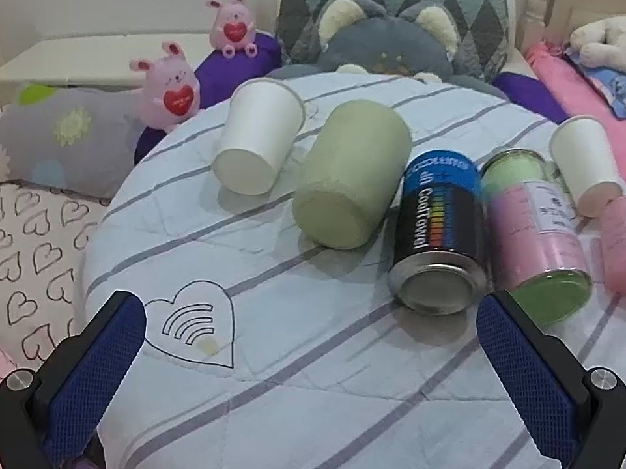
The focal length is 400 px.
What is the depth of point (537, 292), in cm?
21.0
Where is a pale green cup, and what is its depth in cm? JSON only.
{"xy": [352, 174], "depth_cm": 26.5}
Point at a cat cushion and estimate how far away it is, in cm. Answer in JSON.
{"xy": [386, 37], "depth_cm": 90.8}
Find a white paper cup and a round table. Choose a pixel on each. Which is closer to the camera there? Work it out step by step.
White paper cup: at (257, 136), depth ≈ 31.0 cm
Round table: at (318, 402), depth ≈ 19.6 cm
Comparison: 19.6 < 31.0
Closer: round table
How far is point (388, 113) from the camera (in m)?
0.31
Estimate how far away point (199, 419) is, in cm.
18.3
